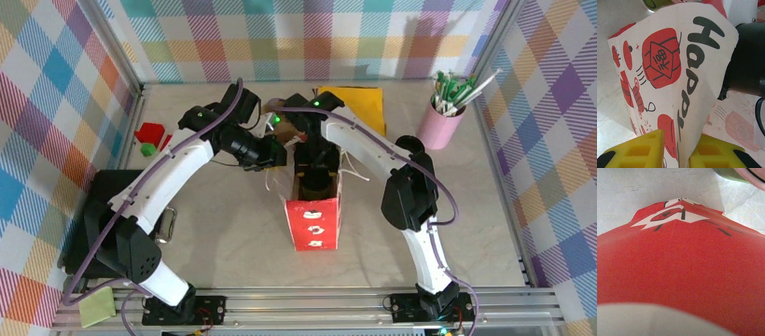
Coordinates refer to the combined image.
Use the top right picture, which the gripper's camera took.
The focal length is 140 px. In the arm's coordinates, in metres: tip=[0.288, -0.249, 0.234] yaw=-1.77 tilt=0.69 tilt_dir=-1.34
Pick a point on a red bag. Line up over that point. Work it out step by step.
Red bag: at (663, 63)
Where the gripper would land: (605, 86)
Error right in the picture ≈ 0.015 m
Error up in the picture ≈ 0.048 m
Picture right, in the arm's axes = (cos(yaw), sin(yaw)) = (cos(-1.77), sin(-1.77)) = (-0.198, -0.980)
Picture up, in the arm's axes = (-sin(yaw), cos(yaw)) = (0.980, -0.198)
Move = error right * picture right + error up * picture up = 0.015 * (-0.198, -0.980) + 0.048 * (0.980, -0.198) = (0.044, -0.024) m
Target = tip + move = (0.288, -0.249) + (0.044, -0.024) = (0.332, -0.273) m
Distance to move = sqrt(0.044^2 + (-0.024)^2) = 0.050 m
Lined up to begin with (within 0.02 m)? 0.050 >= 0.02, so no
